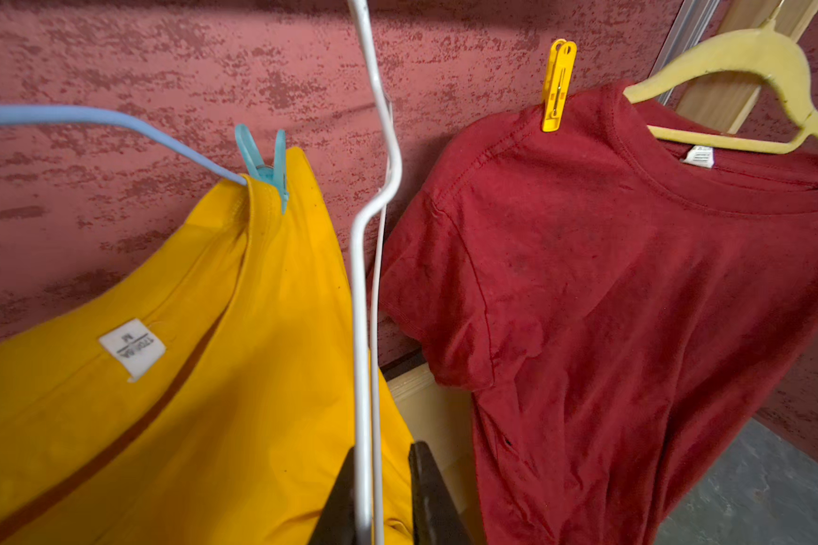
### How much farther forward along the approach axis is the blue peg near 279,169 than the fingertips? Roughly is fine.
roughly 14 cm

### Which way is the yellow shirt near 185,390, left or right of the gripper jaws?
left

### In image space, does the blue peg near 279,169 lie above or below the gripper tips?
above

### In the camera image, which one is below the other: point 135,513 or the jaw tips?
point 135,513

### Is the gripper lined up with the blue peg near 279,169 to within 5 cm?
no

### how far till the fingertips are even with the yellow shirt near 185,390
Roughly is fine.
roughly 4 cm

